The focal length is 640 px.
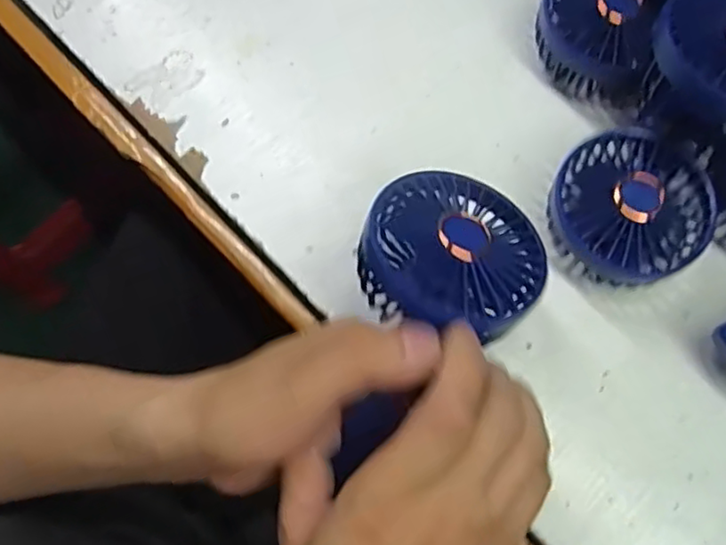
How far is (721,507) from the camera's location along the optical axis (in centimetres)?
34.0

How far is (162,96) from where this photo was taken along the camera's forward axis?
42.4 centimetres

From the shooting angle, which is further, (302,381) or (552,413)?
(552,413)

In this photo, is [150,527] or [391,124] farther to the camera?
[391,124]

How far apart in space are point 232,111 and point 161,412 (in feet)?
0.71

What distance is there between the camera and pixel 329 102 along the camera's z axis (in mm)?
418

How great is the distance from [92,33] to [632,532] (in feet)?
1.49

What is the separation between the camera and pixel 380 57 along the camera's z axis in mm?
424

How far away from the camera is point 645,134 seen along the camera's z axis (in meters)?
0.36

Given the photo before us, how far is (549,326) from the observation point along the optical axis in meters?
0.37

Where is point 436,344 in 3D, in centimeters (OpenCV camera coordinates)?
(2.9, 2.8, 24.8)

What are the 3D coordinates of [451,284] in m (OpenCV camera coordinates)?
(0.038, 0.005, 0.274)

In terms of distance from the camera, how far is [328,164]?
40.8 centimetres

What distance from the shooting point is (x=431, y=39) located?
1.393 feet

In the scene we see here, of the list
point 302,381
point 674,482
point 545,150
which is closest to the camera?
point 302,381

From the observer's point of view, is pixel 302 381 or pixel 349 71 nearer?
pixel 302 381

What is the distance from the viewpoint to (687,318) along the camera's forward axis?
0.37 meters

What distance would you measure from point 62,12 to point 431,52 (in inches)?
9.87

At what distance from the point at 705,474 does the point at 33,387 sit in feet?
1.14

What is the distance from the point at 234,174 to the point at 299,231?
5.7 centimetres

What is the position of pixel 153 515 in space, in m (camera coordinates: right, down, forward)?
(-0.122, 0.142, 0.382)

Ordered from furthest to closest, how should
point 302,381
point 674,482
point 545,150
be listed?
1. point 545,150
2. point 674,482
3. point 302,381

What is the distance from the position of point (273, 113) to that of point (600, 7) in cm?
21.0
